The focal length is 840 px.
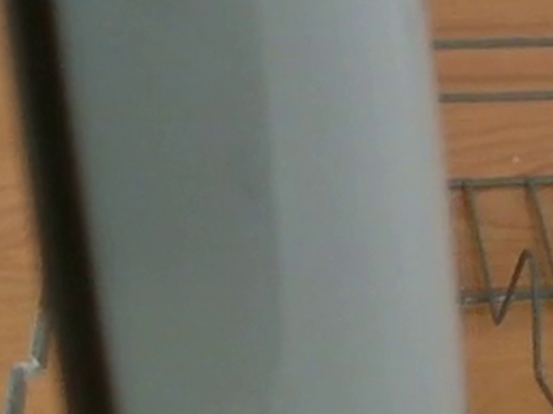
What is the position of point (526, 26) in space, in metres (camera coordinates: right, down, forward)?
(0.138, -0.100, 0.447)

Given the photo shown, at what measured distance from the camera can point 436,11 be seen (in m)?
0.454

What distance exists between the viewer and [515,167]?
398 mm

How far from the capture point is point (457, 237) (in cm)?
37.8

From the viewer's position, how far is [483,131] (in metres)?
0.410

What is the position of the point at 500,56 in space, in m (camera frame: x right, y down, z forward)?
(0.120, -0.081, 0.437)

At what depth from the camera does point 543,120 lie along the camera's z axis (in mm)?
413

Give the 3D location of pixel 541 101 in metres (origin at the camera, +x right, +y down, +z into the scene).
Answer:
(0.137, -0.055, 0.420)

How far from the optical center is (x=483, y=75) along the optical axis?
42.9 centimetres

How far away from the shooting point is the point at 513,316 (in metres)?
0.356

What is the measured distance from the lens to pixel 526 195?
1.278 ft

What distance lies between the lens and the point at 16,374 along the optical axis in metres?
0.343
